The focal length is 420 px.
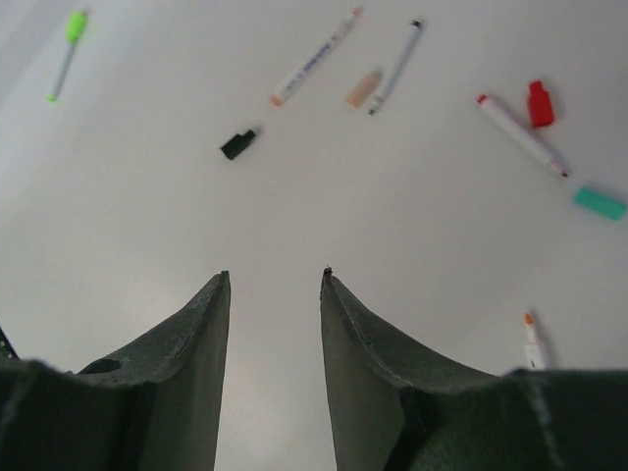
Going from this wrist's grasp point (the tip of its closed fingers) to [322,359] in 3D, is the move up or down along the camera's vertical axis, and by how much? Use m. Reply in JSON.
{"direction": "down", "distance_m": 0.083}

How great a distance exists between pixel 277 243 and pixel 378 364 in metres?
0.295

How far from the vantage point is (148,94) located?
42.9cm

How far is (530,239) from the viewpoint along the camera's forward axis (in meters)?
0.319

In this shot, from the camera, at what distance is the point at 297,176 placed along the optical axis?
1.222 feet

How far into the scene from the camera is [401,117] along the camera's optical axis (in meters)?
0.357

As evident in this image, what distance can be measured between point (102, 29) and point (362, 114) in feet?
1.065

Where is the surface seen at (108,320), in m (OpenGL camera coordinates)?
(-0.202, -0.083, -0.399)

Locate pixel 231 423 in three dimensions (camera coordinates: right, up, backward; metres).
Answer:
(-0.071, -0.160, -0.353)

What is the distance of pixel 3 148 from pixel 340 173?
411mm

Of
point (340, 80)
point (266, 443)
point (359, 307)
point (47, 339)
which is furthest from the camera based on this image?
point (47, 339)

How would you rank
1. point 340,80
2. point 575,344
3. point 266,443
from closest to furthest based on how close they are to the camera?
point 575,344 < point 266,443 < point 340,80

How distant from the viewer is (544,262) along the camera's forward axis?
314mm

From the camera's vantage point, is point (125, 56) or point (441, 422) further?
point (125, 56)

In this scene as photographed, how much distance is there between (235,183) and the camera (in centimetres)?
38.7

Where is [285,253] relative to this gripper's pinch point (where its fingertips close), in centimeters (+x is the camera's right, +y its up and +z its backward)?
(-1.2, 0.1, -21.5)

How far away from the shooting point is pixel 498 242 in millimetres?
324

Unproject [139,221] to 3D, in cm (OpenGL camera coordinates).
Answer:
(-17.3, 1.4, -40.7)

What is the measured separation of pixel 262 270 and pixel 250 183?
8.1cm

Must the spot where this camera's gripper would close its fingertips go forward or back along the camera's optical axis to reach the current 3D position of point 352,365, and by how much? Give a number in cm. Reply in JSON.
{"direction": "back", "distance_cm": 6.4}

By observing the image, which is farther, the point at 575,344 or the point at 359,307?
the point at 575,344

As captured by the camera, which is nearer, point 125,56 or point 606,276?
point 606,276

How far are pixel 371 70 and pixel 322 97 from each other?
1.87 inches

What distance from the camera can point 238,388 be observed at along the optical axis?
35.6cm

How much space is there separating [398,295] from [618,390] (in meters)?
0.305

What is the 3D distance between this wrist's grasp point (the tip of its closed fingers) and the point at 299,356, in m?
0.215

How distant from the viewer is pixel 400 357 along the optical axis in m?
0.082
